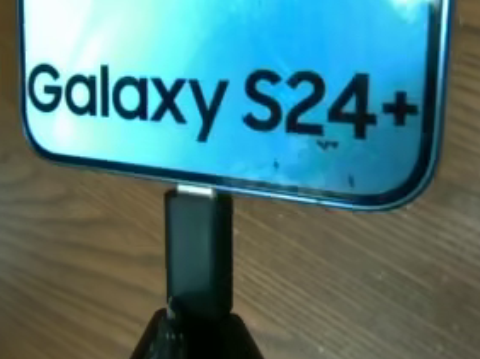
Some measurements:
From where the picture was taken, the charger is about 3 inches away.
